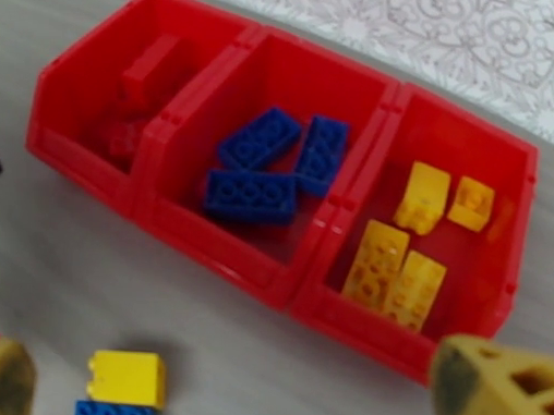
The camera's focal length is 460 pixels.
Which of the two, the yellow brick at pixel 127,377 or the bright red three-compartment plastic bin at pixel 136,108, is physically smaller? yellow brick
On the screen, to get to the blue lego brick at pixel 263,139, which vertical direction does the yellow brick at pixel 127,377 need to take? up
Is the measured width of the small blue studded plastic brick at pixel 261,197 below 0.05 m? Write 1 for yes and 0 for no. 1
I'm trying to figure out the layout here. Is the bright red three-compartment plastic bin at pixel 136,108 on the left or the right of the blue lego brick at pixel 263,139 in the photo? left
